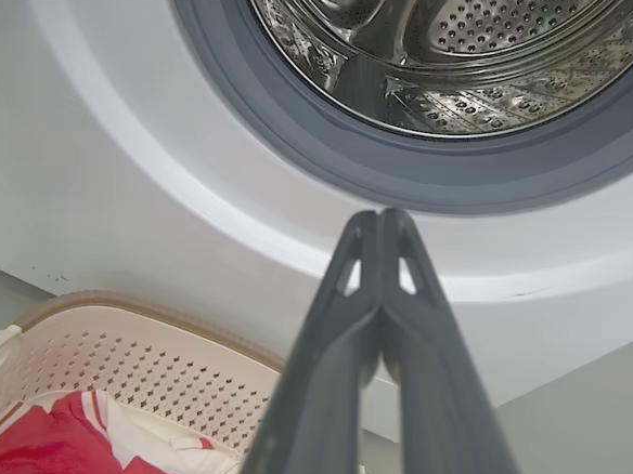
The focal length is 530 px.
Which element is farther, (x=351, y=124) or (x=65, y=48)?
(x=351, y=124)

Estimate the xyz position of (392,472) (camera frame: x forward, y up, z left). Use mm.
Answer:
(628, -271, -88)

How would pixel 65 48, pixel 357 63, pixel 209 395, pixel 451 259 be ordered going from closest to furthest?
1. pixel 65 48
2. pixel 451 259
3. pixel 209 395
4. pixel 357 63

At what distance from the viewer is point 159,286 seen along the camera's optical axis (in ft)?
1.62

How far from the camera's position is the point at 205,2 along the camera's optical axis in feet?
1.03

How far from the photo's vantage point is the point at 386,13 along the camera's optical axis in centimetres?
66.6

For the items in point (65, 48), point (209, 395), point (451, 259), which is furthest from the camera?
point (209, 395)

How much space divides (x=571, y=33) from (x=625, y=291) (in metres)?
0.40

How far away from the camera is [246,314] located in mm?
494

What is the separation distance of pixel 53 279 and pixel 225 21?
319 millimetres

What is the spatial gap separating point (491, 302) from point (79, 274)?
36.0 centimetres

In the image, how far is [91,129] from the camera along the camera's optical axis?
37.7 centimetres

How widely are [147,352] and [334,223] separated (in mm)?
203

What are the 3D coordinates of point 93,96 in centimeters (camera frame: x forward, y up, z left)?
(36.4, 9.3, 14.5)

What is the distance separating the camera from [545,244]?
38.8 cm

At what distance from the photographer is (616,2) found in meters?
0.59

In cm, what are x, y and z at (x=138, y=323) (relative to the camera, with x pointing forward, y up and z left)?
(46.2, -6.9, 14.3)

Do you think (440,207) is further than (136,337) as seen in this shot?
No

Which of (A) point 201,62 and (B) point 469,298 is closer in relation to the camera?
(A) point 201,62

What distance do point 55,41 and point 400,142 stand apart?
0.24m

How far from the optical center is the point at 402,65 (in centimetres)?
70.7

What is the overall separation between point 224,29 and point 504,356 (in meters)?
0.35

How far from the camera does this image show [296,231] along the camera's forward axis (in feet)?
1.42
